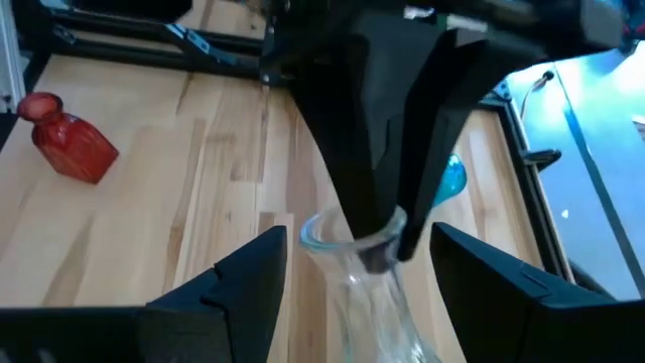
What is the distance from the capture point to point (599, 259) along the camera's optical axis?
1.513 meters

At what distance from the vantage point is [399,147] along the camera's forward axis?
0.326 feet

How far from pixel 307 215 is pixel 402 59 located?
358 millimetres

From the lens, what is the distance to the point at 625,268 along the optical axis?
1517mm

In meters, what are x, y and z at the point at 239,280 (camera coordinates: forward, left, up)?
(0.067, 0.018, -0.020)

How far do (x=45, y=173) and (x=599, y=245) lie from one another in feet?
6.662

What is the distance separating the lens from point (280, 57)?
0.095m

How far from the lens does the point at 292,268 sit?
1.311ft

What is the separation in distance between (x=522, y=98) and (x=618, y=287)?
109.3 centimetres

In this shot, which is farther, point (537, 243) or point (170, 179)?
point (537, 243)

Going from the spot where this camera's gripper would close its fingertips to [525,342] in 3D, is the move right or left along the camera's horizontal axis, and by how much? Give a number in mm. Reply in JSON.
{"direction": "right", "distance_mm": 27}

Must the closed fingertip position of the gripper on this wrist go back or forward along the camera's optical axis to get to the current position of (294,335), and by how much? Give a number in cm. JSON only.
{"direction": "forward", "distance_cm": 25.8}

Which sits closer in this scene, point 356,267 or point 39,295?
point 356,267

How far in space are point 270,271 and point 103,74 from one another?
528 millimetres

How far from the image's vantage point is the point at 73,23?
0.479 m

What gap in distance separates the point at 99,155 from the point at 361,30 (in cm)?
41.7

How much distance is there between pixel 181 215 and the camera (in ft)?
1.319

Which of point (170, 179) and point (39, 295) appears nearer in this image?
point (39, 295)

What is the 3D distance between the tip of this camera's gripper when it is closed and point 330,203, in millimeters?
340

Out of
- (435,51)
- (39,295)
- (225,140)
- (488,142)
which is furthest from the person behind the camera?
(488,142)

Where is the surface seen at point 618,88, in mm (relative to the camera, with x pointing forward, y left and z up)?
(2161, -1931, 625)

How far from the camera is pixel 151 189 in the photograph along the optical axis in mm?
409

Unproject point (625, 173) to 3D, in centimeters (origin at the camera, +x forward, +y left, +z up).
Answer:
(180.6, -165.4, 4.3)

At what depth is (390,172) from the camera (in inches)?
3.94

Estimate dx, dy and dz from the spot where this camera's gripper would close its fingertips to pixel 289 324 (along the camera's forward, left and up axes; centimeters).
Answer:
(26.2, 5.6, -14.4)

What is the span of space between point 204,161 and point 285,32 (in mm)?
383

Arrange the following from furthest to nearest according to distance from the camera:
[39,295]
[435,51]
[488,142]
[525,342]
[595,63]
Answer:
1. [595,63]
2. [488,142]
3. [39,295]
4. [435,51]
5. [525,342]
